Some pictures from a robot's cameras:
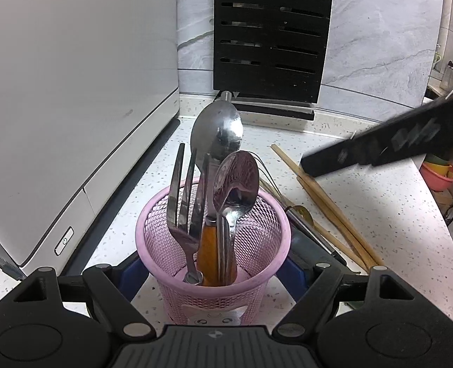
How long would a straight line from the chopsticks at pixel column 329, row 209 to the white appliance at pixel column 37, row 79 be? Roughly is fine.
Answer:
roughly 306 mm
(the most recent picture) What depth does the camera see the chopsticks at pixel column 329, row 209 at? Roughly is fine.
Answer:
It's 286 mm away.
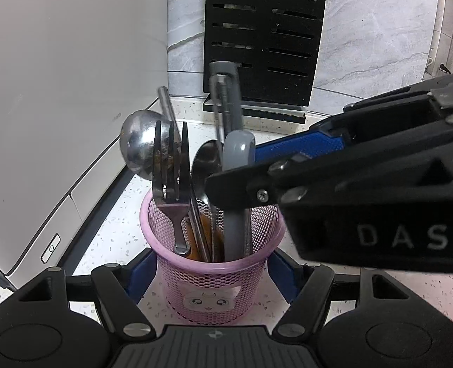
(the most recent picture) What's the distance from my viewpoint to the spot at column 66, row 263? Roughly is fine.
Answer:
Maybe 210 mm.
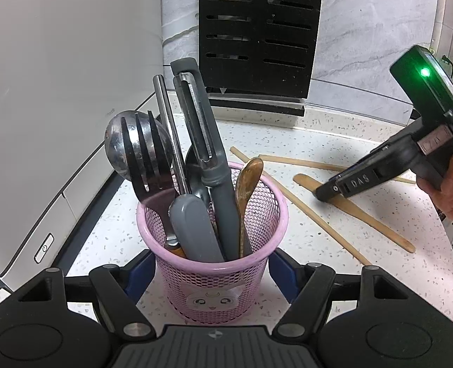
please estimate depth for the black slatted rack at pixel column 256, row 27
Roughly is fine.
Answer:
Somewhere near 300 mm.
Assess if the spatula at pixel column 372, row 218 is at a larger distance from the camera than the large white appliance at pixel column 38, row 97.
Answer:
yes
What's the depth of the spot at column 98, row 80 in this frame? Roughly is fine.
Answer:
Approximately 224 mm.
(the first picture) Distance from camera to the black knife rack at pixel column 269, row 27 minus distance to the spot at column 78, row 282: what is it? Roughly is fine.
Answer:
It's 225 mm deeper.
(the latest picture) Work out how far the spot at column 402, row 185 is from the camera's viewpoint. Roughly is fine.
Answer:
327 mm or so.
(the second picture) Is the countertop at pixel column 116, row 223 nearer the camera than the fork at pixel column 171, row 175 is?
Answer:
no
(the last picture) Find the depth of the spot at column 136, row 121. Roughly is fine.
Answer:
It's about 142 mm away.
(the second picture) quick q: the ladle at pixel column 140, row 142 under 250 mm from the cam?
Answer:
yes
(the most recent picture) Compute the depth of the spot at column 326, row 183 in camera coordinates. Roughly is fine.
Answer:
Depth: 278 mm.
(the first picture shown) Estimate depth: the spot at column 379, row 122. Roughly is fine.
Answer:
Its depth is about 404 mm.
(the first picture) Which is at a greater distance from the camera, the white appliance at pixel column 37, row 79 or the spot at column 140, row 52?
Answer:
The more distant is the spot at column 140, row 52.
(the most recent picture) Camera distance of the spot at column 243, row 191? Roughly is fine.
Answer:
The camera is 150 mm from the spot at column 243, row 191.
